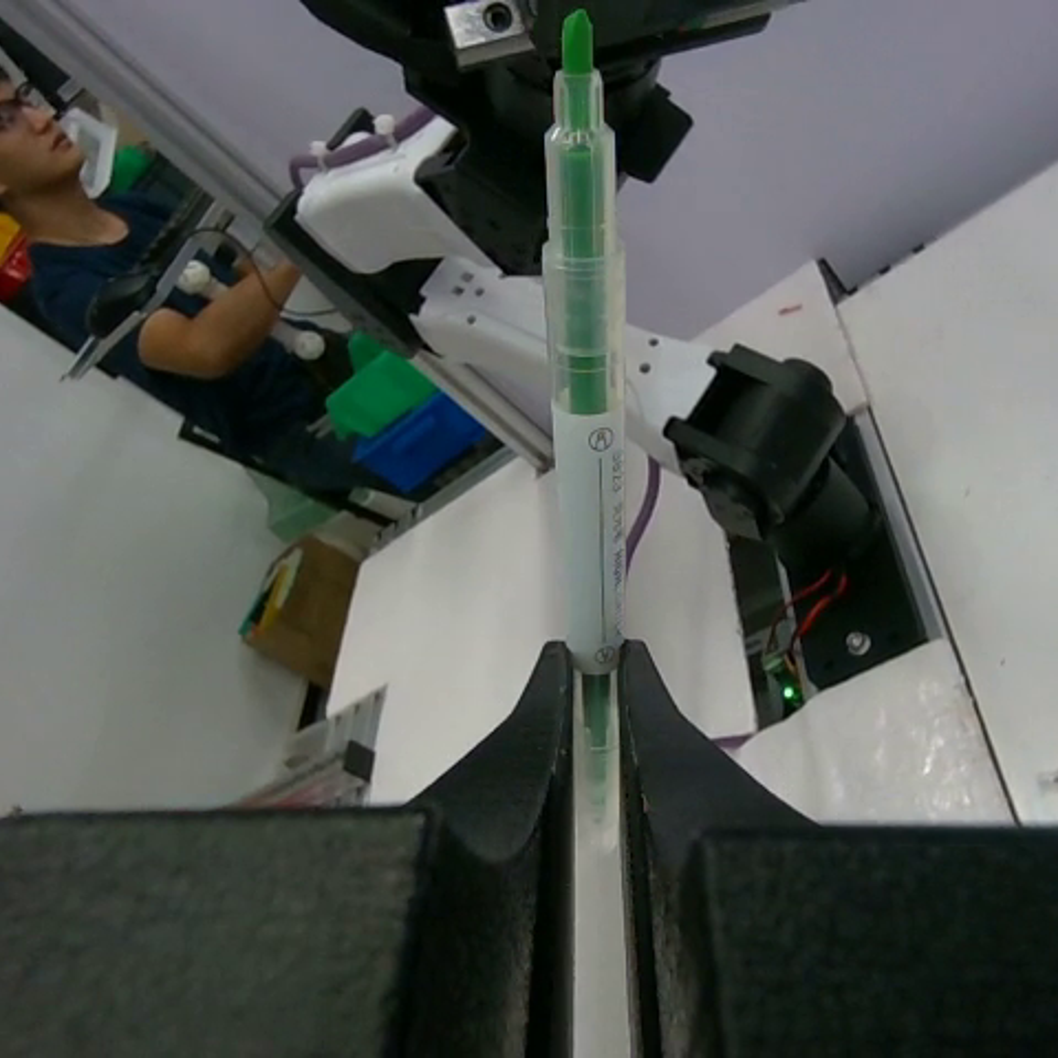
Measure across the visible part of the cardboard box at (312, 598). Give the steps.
Physical size ≈ 35.3 cm
Endpoints: (282, 663), (336, 550)
Size in pixels = √((336 − 282)² + (663 − 550)²) = 125 px
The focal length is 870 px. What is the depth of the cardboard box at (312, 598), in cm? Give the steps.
Depth = focal length × physical size / size in pixels = 870 × 35.3 / 125 = 245.7 cm
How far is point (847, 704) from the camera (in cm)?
47.5
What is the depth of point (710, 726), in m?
0.541
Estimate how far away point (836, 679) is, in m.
0.485
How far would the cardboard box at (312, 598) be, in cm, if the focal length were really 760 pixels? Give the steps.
Depth = focal length × physical size / size in pixels = 760 × 35.3 / 125 = 214.6 cm
